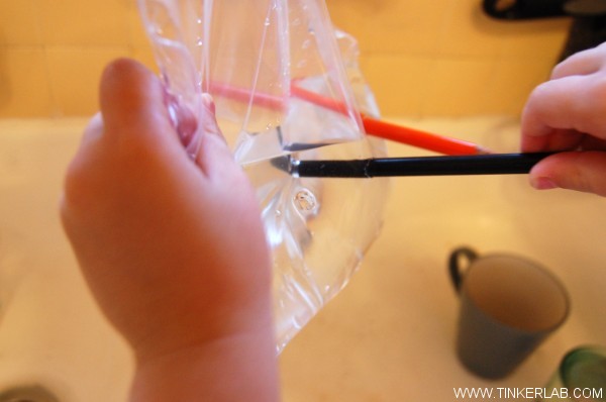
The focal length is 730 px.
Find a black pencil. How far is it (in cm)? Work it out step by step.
Pixel: (411, 165)
Edge pixels: (274, 165), (550, 153)
Span in pixels = √((550 − 274)² + (165 − 153)²) = 276 px
Physical span ≈ 12.1 cm
Distance = focal length × physical span / span in pixels = 730 × 12.1 / 276 = 32.0 cm
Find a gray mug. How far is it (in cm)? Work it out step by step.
Pixel: (503, 309)
Edge pixels: (500, 377), (505, 254)
Span in pixels = √((505 − 500)² + (377 − 254)²) = 123 px
Physical span ≈ 8.3 cm
Distance = focal length × physical span / span in pixels = 730 × 8.3 / 123 = 49.3 cm
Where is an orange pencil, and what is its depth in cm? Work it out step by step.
Pixel: (366, 120)
Edge pixels: (212, 82), (487, 153)
Span in pixels = √((487 − 212)² + (153 − 82)²) = 284 px
Physical span ≈ 14.7 cm
Distance = focal length × physical span / span in pixels = 730 × 14.7 / 284 = 37.8 cm
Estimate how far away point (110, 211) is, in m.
0.23
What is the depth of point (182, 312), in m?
0.25
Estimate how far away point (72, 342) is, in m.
0.47
